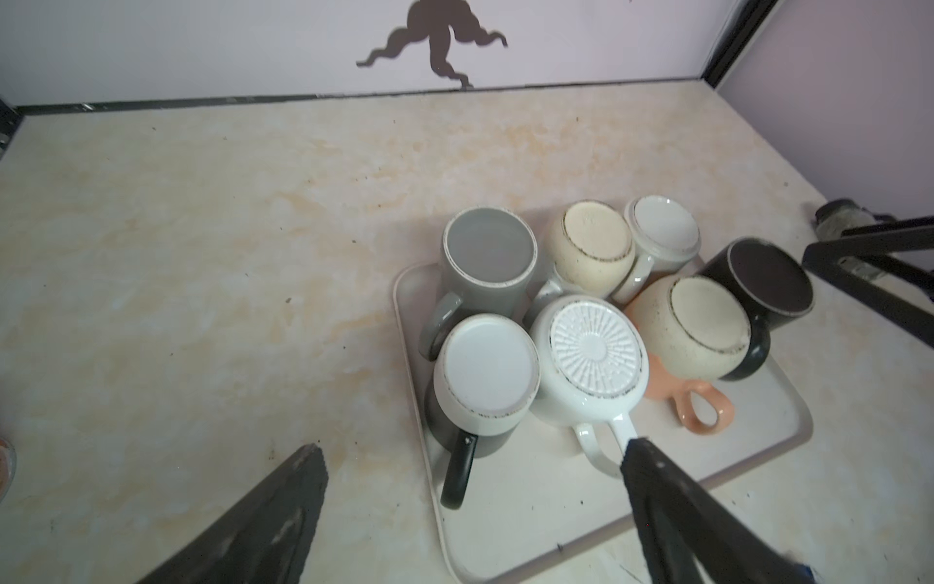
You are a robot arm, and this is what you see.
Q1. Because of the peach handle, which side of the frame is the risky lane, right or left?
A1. Right

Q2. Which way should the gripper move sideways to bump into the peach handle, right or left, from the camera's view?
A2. Right

